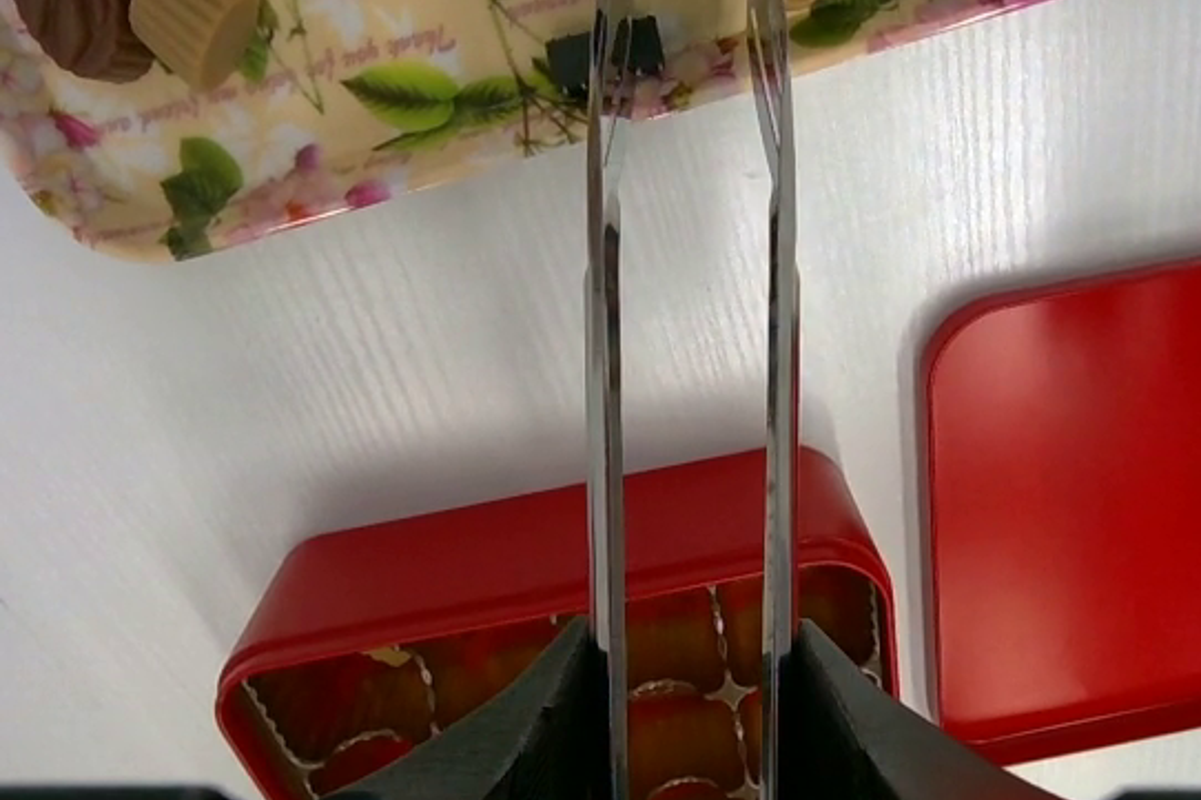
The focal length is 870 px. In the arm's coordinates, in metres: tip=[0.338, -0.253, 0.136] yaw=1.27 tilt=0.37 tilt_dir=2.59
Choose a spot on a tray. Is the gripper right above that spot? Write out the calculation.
Tray: pixel (446, 109)
Where the gripper would land: (655, 392)
Offset right in the image ~ -0.047 m
Offset up in the image ~ 0.075 m
Image right, in the arm's axes = (cos(yaw), sin(yaw)) = (cos(1.27), sin(1.27)) = (0.296, 0.955)
Image up, in the arm's axes = (-sin(yaw), cos(yaw)) = (-0.955, 0.296)
Move = offset right * image right + offset up * image up = -0.047 * (0.296, 0.955) + 0.075 * (-0.955, 0.296) = (-0.086, -0.023) m
Target = tip + move = (0.338, -0.253) + (-0.086, -0.023) = (0.252, -0.276) m
Distance to move = sqrt((-0.086)**2 + (-0.023)**2) = 0.089 m
Lined up (within 0.02 m)? 0.089 >= 0.02, so no
